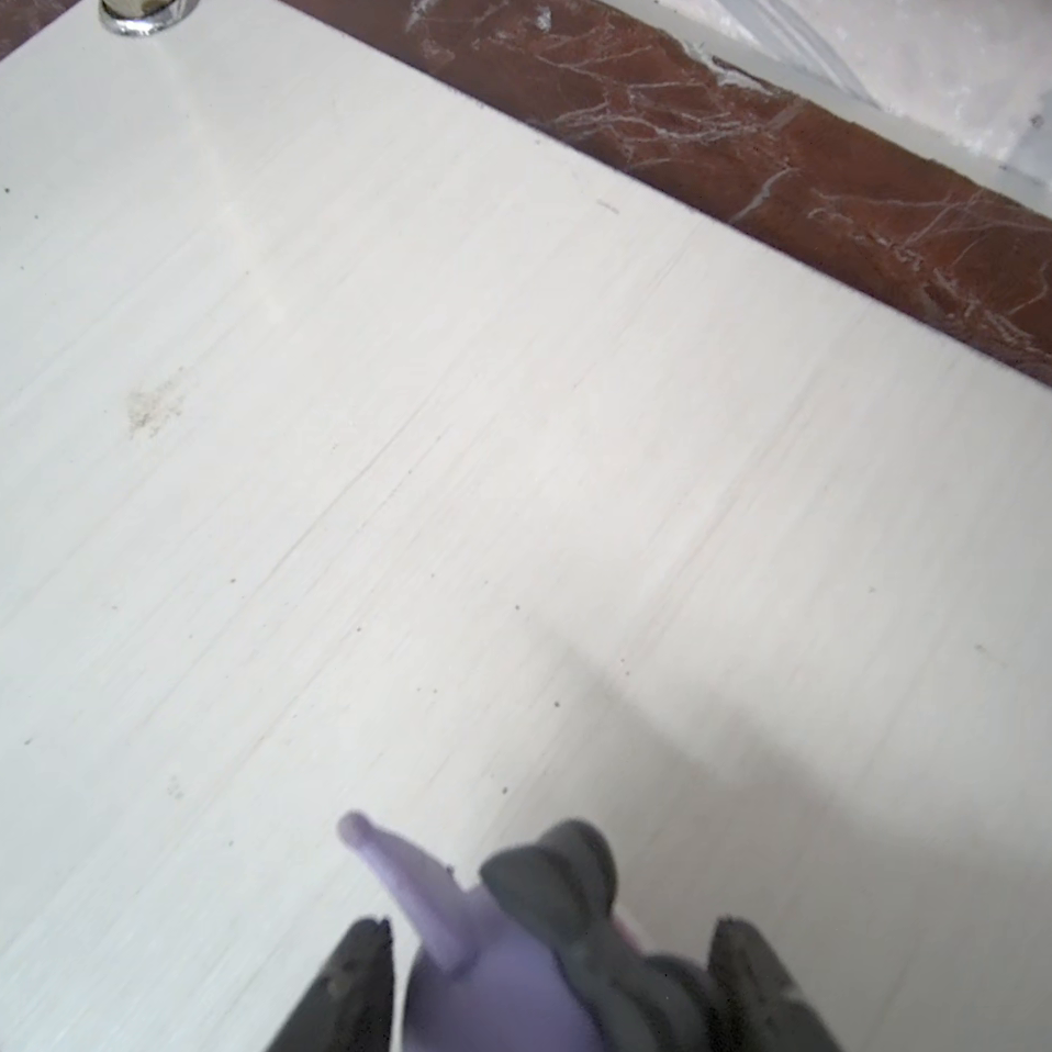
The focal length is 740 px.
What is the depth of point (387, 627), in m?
0.14
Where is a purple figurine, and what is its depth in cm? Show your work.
Position in the image: (557, 1030)
Edges: (406, 998), (711, 998)
Span in pixels = 711 - 406 = 305 px
Real span ~ 3.3 cm
Distance from the camera = focal length * real span / span in pixels = 740 * 3.3 / 305 = 8.0 cm
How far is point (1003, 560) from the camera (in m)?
0.13
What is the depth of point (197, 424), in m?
0.16
